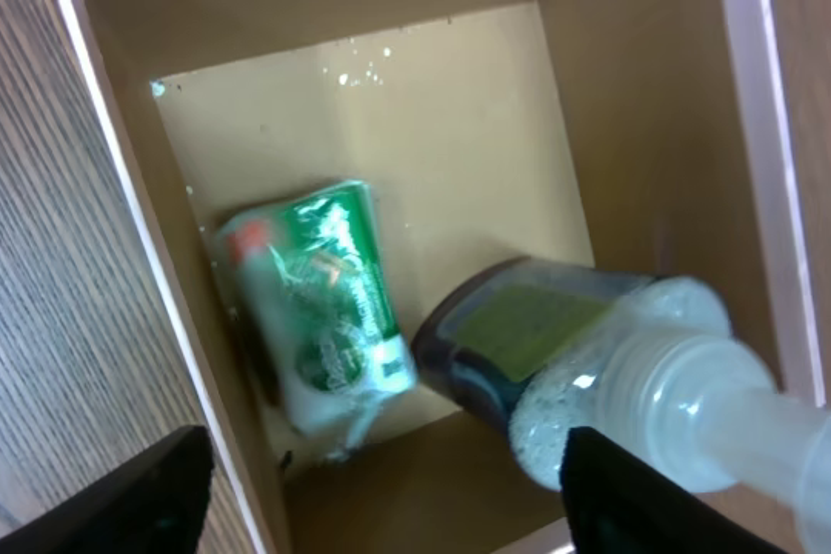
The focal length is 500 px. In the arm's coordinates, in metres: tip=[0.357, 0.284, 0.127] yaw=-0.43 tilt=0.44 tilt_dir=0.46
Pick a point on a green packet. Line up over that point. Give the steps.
Green packet: pixel (296, 245)
Spot straight below the gripper: (303, 340)
Error right in the picture ≈ -0.002 m
Error up in the picture ≈ 0.036 m
Picture right, in the arm's axes = (cos(yaw), sin(yaw)) = (cos(-0.43), sin(-0.43)) = (0.909, -0.417)
Picture up, in the arm's axes = (-sin(yaw), cos(yaw)) = (0.417, 0.909)
Move = error right * picture right + error up * picture up = -0.002 * (0.909, -0.417) + 0.036 * (0.417, 0.909) = (0.013, 0.034) m
New position = tip + move = (0.357, 0.284) + (0.013, 0.034) = (0.370, 0.318) m
Distance to move = sqrt(0.013^2 + 0.034^2) = 0.036 m
Lined up before the move (within 0.02 m)? 0.036 >= 0.02, so no
